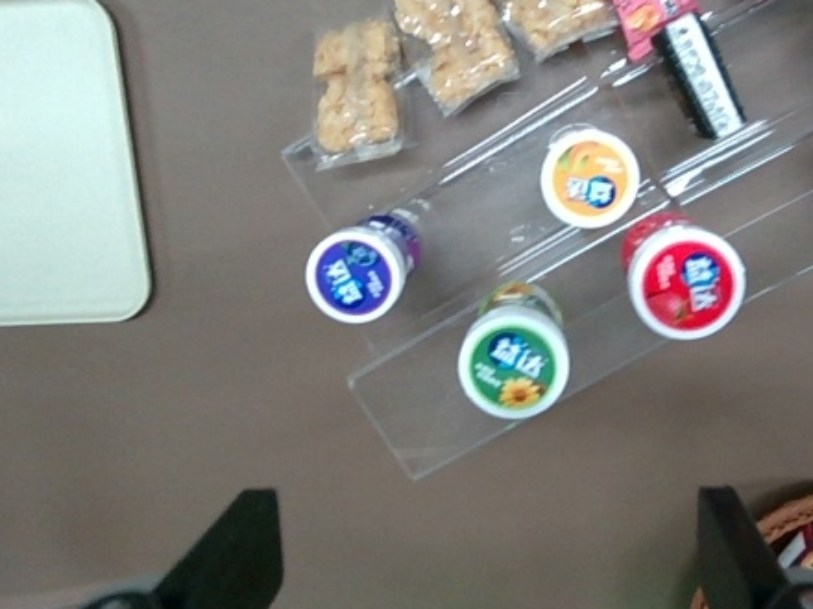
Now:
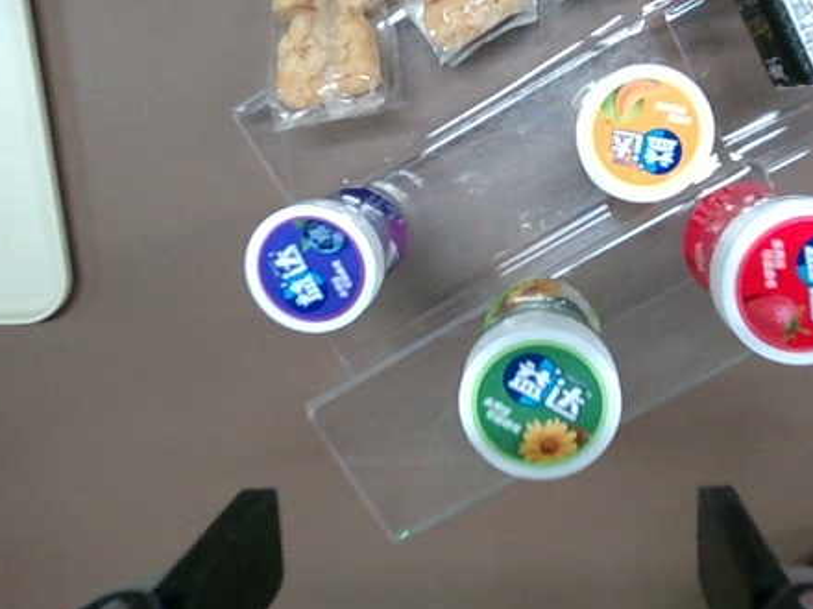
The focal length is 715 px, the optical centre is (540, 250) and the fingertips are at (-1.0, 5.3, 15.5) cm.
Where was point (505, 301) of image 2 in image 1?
[492, 299]
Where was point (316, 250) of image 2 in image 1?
[357, 263]
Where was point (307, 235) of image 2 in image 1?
[350, 253]
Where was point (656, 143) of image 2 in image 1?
[598, 186]
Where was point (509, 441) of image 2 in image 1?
[492, 392]
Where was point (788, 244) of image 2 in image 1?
[675, 259]
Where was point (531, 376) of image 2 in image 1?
[507, 348]
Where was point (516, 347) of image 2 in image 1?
[497, 329]
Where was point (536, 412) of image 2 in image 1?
[511, 372]
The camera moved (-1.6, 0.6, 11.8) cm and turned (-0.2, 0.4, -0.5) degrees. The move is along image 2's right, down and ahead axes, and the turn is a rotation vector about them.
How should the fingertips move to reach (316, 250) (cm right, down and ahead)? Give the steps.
Match in image 1: (357, 263)
Lens distortion: small
Without the rotation = (357, 263) rotated by (0.2, -0.4, 0.5) degrees = (352, 259)
Parallax in x = 352 - 316 = 36 px
Pixels from centre = 352 - 540 = -188 px
Depth = (focal length · move right - pixels from centre · move ahead) / parallax = (715 · (-1.6) - (-188) · 11.8) / 36 = (-1144 - (-2218.4)) / 36 = 1074.4 / 36 = 29.8 cm
Right of the camera = (x - centre x) · depth / focal length = (316 - 540) · 29.8 / 715 = -9.3 cm
Down from the camera = (y - centre y) · depth / focal length = (250 - 250) · 29.8 / 715 = 0.0 cm
Offset = (right, down, depth) - fingertips = (-9.3, 0.0, 29.8) - (-1.0, 5.3, 15.5) = (-8.3, -5.3, 14.3) cm
Would the fingertips close on that exact spot? no
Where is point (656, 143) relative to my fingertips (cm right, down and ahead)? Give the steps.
Match in image 1: (598, 186)
Lens distortion: small
Without the rotation = (598, 186) rotated by (0.2, -0.4, 0.5) degrees = (594, 184)
Parallax in x = 594 - 656 = -62 px
Pixels from centre = 594 - 540 = 54 px
Depth = (focal length · move right - pixels from centre · move ahead) / parallax = (715 · (-1.6) - 54 · 11.8) / (-62) = (-1144 - 637.2) / (-62) = -1781.2 / (-62) = 28.7 cm
Right of the camera = (x - centre x) · depth / focal length = (656 - 540) · 28.7 / 715 = 4.7 cm
Down from the camera = (y - centre y) · depth / focal length = (143 - 250) · 28.7 / 715 = -4.3 cm
Offset = (right, down, depth) - fingertips = (4.7, -4.3, 28.7) - (-1.0, 5.3, 15.5) = (5.7, -9.6, 13.2) cm
Would the fingertips close on that exact spot? no
